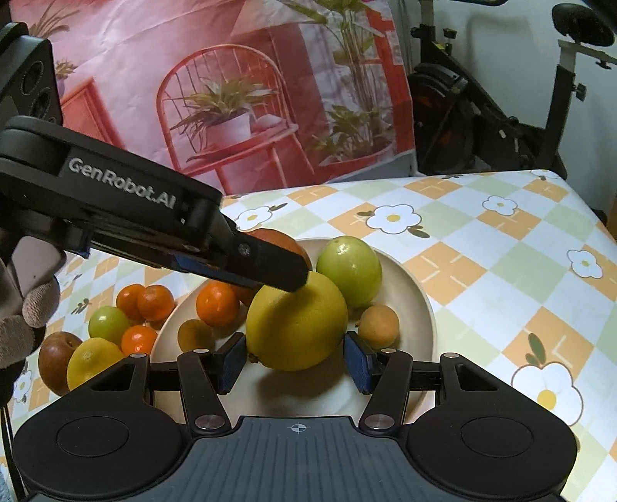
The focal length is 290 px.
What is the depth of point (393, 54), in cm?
81.8
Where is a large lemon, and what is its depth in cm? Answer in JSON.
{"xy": [297, 324], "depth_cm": 12.6}
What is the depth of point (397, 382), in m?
0.073
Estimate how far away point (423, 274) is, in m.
0.211
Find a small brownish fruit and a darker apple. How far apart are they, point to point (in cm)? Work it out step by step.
Small brownish fruit: at (379, 326), depth: about 15.9 cm
Darker apple: at (58, 353), depth: about 18.8 cm
Gap across the image: about 27.0 cm
Depth gap = 18.8 - 15.9 = 2.9 cm
Distance = sqrt(gap across the image^2 + depth gap^2) = sqrt(27.0^2 + 2.9^2) = 27.2 cm
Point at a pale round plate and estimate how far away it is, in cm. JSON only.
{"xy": [420, 309], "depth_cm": 15.9}
